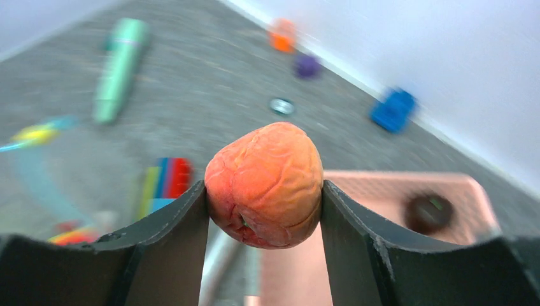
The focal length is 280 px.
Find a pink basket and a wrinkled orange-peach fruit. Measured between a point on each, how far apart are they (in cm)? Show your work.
Pink basket: pixel (295, 285), depth ≈ 36.1 cm
Wrinkled orange-peach fruit: pixel (263, 175), depth ≈ 11.8 cm
Offset across the image ≈ 16.8 cm
Depth offset = 36.1 - 11.8 = 24.3 cm
Distance = sqrt(offset across the image^2 + depth offset^2) = sqrt(16.8^2 + 24.3^2) = 29.5 cm
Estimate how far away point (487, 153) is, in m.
0.471
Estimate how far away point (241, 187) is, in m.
0.119
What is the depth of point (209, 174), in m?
0.131
